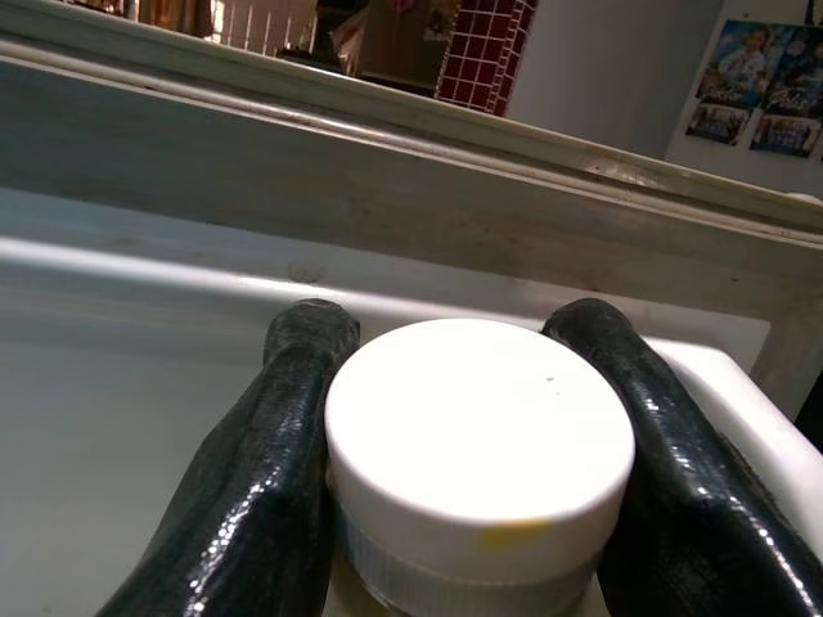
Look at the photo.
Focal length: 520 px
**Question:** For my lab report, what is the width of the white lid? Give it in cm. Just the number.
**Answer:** 4

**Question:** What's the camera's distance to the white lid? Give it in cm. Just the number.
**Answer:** 6

